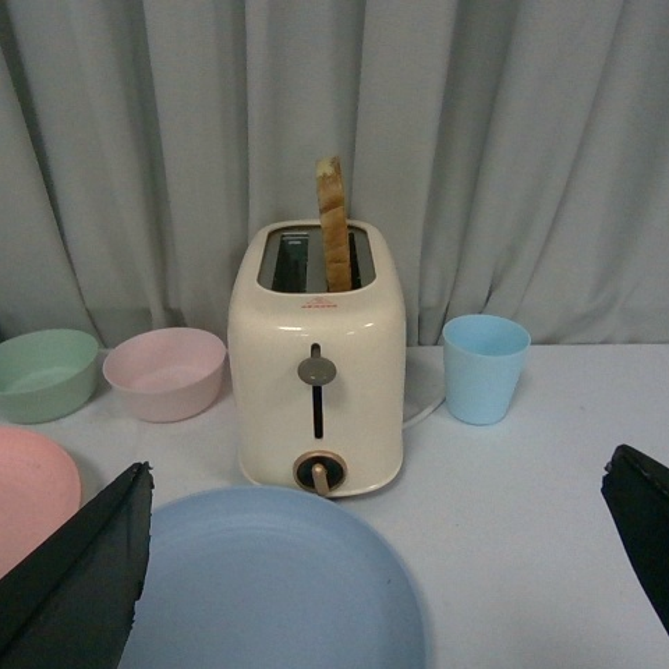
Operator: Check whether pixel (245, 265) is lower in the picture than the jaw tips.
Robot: No.
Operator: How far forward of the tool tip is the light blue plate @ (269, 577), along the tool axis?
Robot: Roughly 16.5 centimetres.
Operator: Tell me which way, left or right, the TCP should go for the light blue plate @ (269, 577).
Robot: Left.
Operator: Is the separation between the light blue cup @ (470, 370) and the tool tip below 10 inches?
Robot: No.
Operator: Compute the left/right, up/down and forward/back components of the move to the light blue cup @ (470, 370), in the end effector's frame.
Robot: 12.6 centimetres to the right, then 18.9 centimetres down, then 32.3 centimetres forward.
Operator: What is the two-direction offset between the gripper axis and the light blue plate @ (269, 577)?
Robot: 3.7 centimetres to the left, then 25.2 centimetres down.
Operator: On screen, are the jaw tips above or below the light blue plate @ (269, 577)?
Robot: Above.
